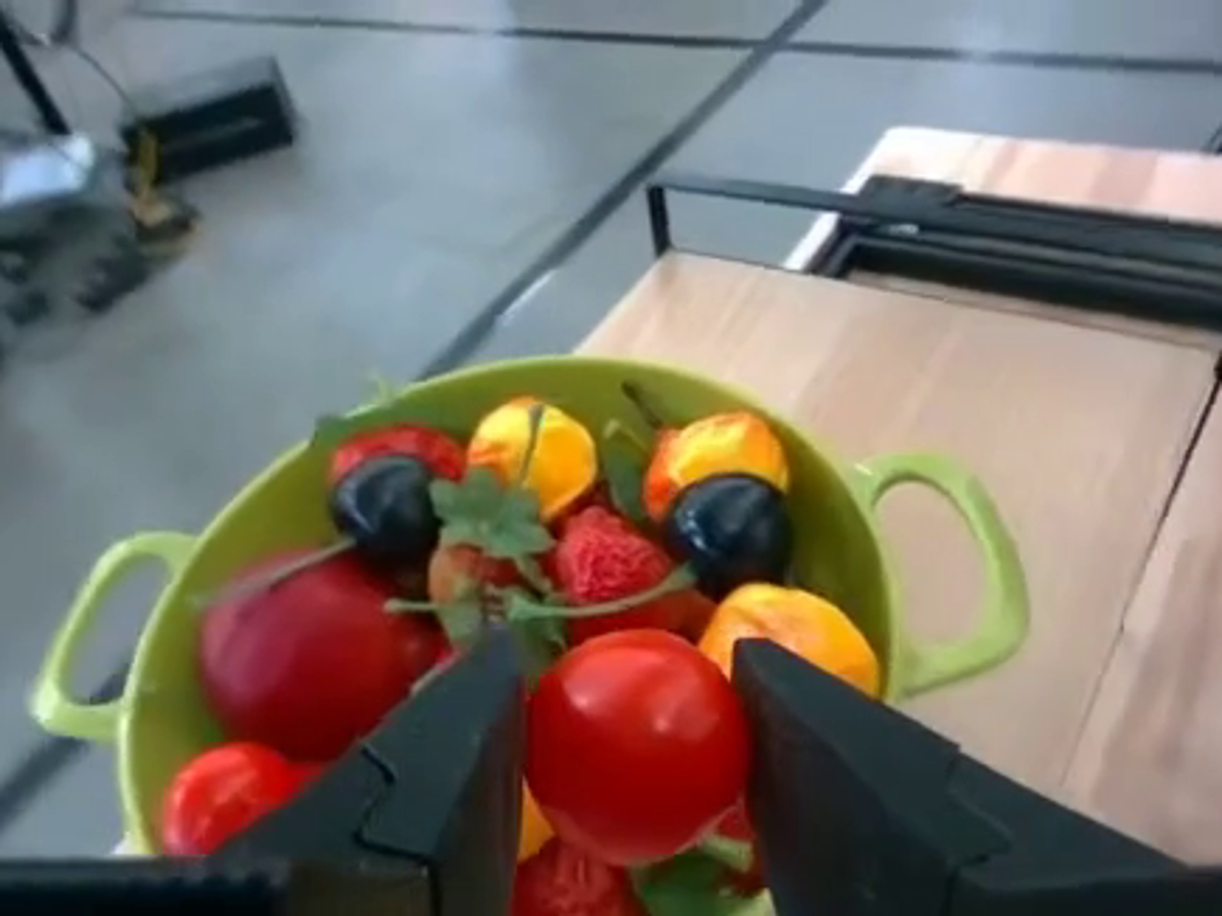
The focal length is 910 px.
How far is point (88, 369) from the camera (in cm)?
242.4
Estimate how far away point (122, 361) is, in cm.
242.0
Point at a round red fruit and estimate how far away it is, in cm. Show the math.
Position in the image: (636, 717)
Opposite edges: (584, 642), (686, 846)
Size in the image = √((686 − 584)² + (846 − 642)²) = 228 px
True size ≈ 2.3 cm
Depth = focal length × true size / size in the image = 910 × 2.3 / 228 = 9.2 cm
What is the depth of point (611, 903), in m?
0.139
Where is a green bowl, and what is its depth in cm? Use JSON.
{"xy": [155, 720], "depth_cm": 17.8}
